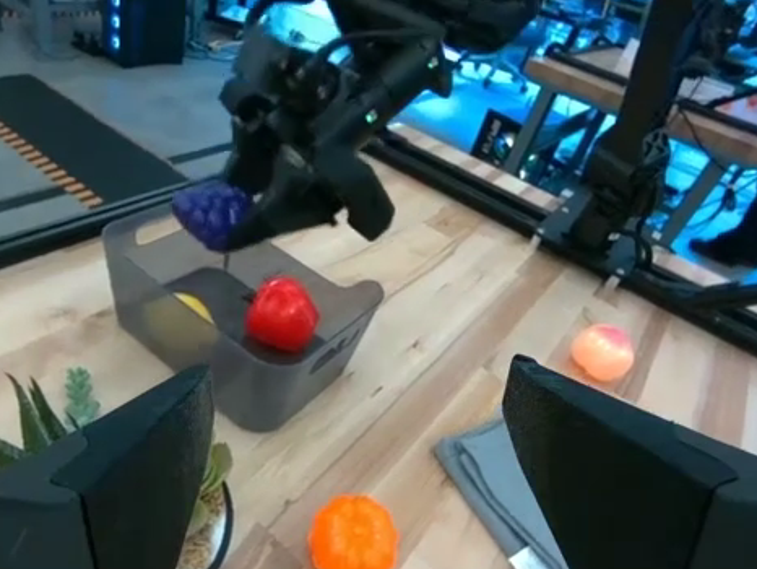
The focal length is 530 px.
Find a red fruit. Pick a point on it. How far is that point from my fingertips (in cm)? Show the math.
Where the fingertips would meet: pixel (356, 385), depth ≈ 11.0 cm
Red fruit: pixel (281, 312), depth ≈ 42.1 cm
Forward = object depth − fingertip depth = 42.1 − 11.0 = 31.1 cm
Right of the fingertips ≈ -3.1 cm
Down from the fingertips ≈ -0.3 cm
Distance = √(forward² + right² + down²) = √(31.1² + (-3.1)² + (-0.3)²) = 31.3 cm
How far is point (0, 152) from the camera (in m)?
2.418
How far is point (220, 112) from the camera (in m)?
3.303
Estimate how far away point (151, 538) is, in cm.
7.7
